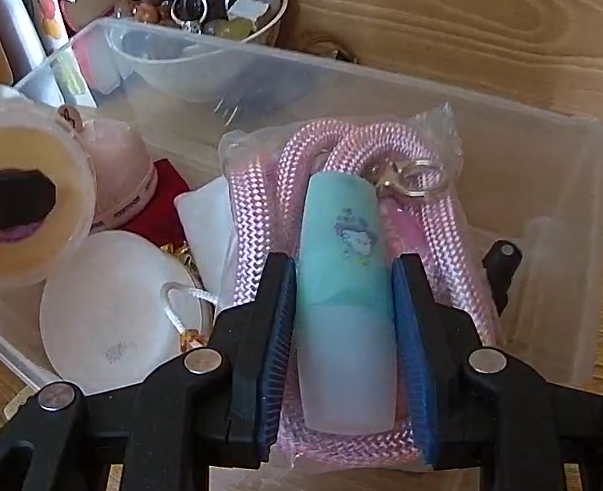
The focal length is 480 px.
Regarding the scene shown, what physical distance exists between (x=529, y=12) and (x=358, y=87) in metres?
0.121

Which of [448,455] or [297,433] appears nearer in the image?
[448,455]

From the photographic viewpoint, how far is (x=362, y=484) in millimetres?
157

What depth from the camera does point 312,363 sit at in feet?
0.344

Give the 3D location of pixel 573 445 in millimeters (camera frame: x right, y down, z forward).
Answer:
(42, 35, 65)

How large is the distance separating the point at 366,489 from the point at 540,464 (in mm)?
115

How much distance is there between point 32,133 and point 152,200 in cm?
8.2

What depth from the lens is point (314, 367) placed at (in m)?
0.104

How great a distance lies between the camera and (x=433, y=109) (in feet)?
0.550

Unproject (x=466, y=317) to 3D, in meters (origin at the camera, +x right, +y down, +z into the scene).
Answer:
(0.032, 0.015, 0.092)

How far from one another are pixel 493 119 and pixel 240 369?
12.9 centimetres

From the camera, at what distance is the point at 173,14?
229 mm

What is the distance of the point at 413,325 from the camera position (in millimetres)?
92

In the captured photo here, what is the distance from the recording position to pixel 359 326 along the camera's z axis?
104 mm

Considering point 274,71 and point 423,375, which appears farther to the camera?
point 274,71

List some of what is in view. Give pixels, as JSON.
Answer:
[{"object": "bin", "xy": [581, 180]}, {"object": "bagged pink rope", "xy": [261, 180]}]

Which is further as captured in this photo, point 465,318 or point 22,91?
point 22,91

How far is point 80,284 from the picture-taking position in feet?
0.508
